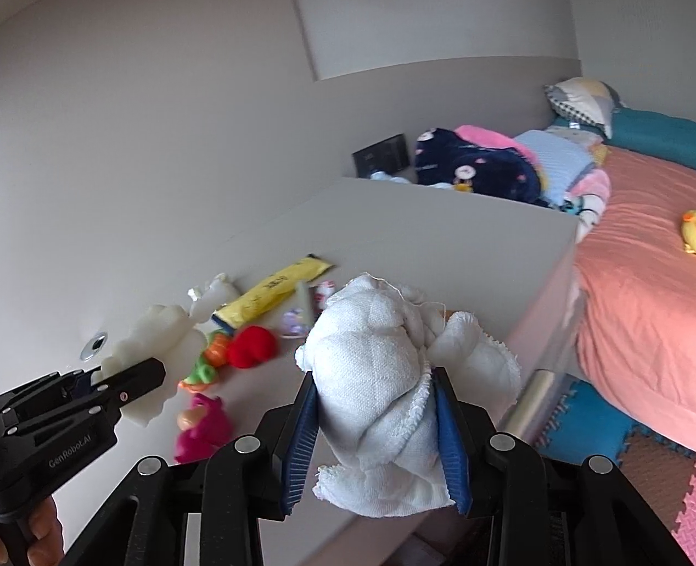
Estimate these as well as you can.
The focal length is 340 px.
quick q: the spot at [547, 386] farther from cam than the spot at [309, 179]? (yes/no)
no
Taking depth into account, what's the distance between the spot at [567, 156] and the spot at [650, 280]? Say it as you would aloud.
forty-nine centimetres
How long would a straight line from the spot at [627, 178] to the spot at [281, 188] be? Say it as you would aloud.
one hundred thirty-one centimetres
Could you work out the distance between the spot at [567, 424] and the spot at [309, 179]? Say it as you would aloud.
ninety-nine centimetres
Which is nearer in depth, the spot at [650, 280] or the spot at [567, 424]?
the spot at [650, 280]
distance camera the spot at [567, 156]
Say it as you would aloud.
eighty-five centimetres
